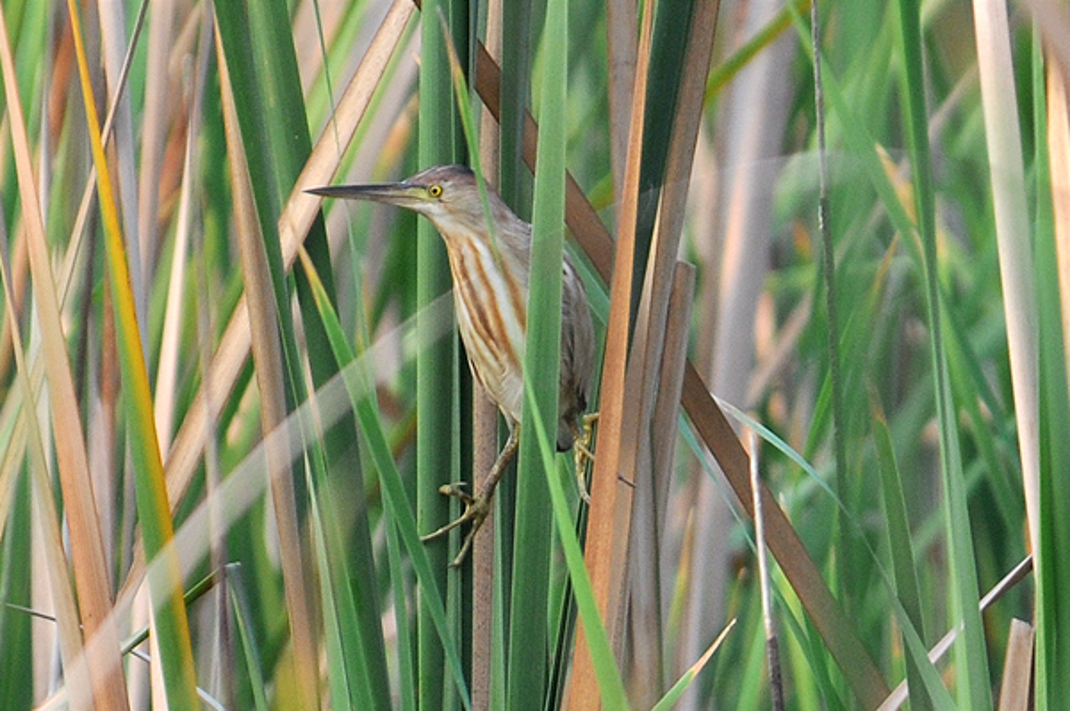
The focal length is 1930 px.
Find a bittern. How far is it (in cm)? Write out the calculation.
Position in the image: (494, 309)
Endpoints: (448, 166), (584, 490)
Size in the image = sqrt((584 - 448)^2 + (490 - 166)^2) = 351 px
Actual size: about 18.8 cm
Depth = focal length * actual size / size in the image = 1930 * 18.8 / 351 = 103.4 cm
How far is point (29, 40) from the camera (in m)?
1.02
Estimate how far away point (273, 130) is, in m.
0.76
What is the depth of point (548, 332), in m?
0.71
